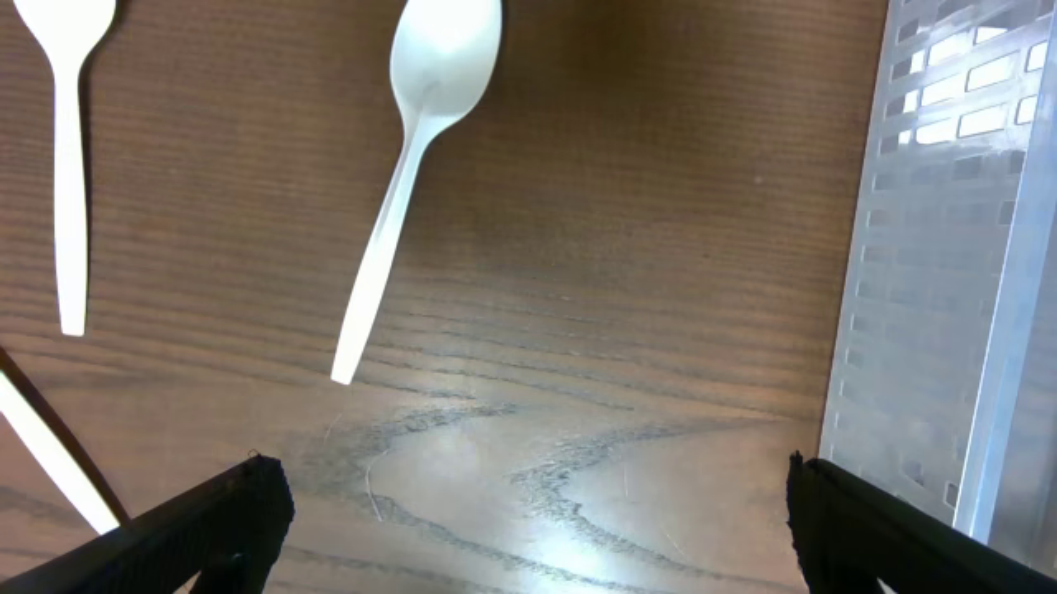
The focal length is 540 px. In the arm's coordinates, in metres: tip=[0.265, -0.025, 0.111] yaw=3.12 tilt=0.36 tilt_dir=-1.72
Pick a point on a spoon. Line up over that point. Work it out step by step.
Spoon: at (446, 43)
Spot straight below the gripper: (516, 349)
Gap right in the image ≈ -0.027 m
Gap up in the image ≈ 0.116 m
Image right, in the arm's axes = (cos(yaw), sin(yaw)) = (cos(3.12), sin(3.12)) = (-1.000, 0.022)
Image up, in the arm's axes = (-sin(yaw), cos(yaw)) = (-0.022, -1.000)
Move = gap right · image right + gap up · image up = -0.027 · (-1.000, 0.022) + 0.116 · (-0.022, -1.000) = (0.024, -0.117) m
Target = tip + move = (0.265, -0.025) + (0.024, -0.117) = (0.289, -0.142) m
Length of the move = √(0.024² + (-0.117)²) = 0.119 m
Lined up already (within 0.02 m)? 0.119 ≥ 0.02, so no
